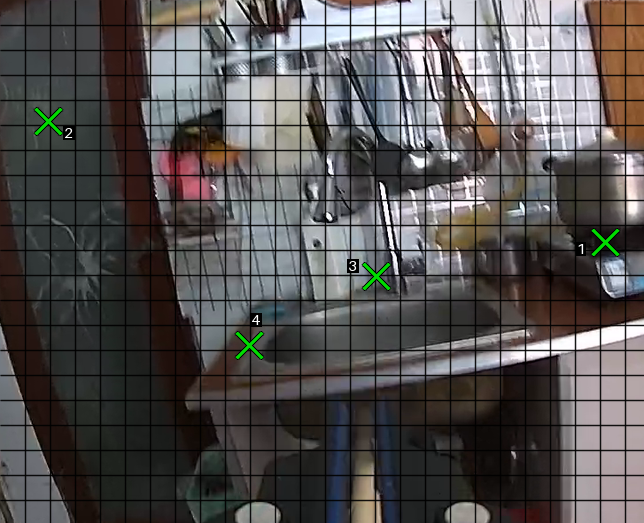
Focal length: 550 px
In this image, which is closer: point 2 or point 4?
point 4
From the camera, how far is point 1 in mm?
978 mm
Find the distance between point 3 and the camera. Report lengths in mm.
1352 mm
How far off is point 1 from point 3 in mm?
569 mm
